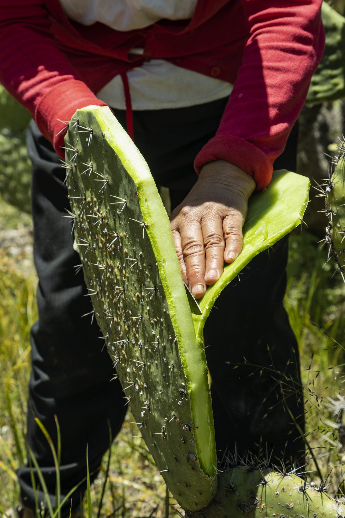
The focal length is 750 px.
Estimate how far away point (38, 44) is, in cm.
109.9
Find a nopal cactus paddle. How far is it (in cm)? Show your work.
Location: (157, 292)
Opposite edges: (108, 109), (198, 507)
Size in pixels = sqrt((198 - 108)^2 + (507 - 109)^2) = 408 px
Real size ≈ 45.8 cm
Distance from the camera = focal length * real size / size in pixels = 750 * 45.8 / 408 = 84.2 cm
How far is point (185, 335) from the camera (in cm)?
76.4
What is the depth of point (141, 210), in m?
0.79
